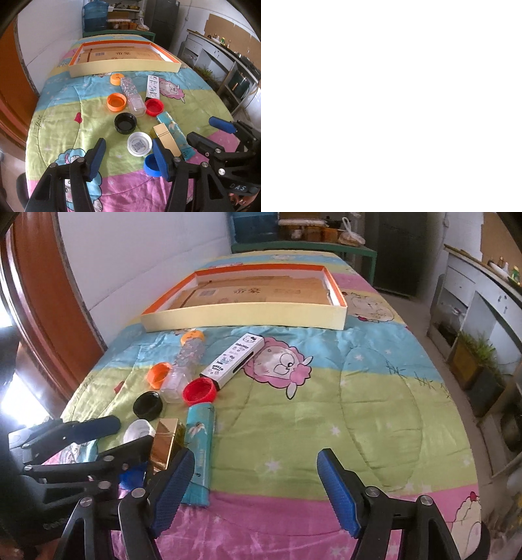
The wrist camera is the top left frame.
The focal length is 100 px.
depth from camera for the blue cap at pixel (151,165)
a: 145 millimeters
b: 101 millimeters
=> b: 101 millimeters
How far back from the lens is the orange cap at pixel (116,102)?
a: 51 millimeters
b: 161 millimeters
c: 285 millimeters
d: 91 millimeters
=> b: 161 millimeters
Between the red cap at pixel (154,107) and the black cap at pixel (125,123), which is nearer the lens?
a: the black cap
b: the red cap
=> a: the black cap
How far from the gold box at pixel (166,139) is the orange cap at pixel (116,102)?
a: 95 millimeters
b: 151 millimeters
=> a: 95 millimeters
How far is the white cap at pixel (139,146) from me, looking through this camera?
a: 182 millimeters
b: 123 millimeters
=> b: 123 millimeters
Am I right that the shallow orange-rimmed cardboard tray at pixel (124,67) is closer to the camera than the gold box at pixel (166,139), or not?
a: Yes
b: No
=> b: No
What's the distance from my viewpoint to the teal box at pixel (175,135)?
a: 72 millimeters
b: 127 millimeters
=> b: 127 millimeters
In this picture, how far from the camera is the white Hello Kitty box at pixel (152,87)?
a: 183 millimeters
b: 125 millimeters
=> a: 183 millimeters
